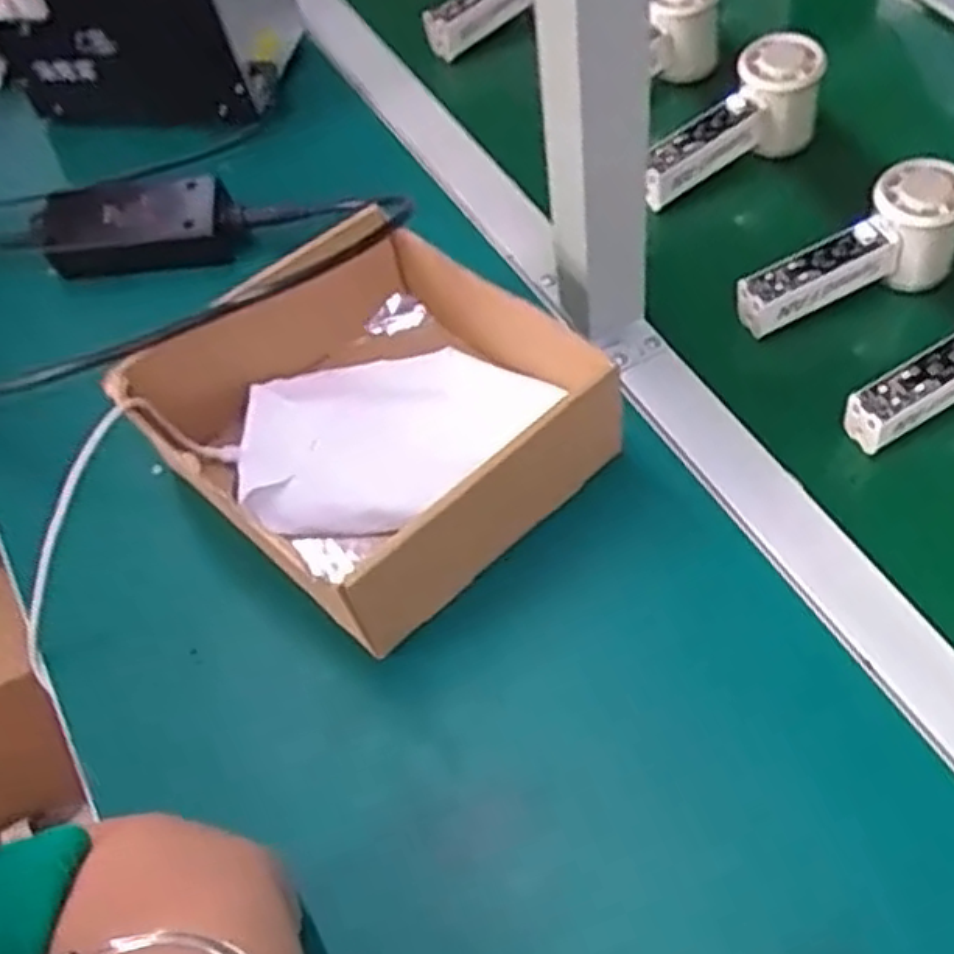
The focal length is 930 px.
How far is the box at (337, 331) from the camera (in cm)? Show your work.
Endpoints: (271, 562), (555, 317)
True size ≈ 20.0 cm
Size in the image = √((555 − 271)² + (562 − 317)²) = 375 px
Depth = focal length × true size / size in the image = 930 × 20.0 / 375 = 49.6 cm
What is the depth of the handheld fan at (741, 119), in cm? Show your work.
Endpoints: (819, 42), (657, 213)
True size ≈ 16.4 cm
Size in the image = √((819 − 657)² + (213 − 42)²) = 236 px
Depth = focal length × true size / size in the image = 930 × 16.4 / 236 = 64.6 cm
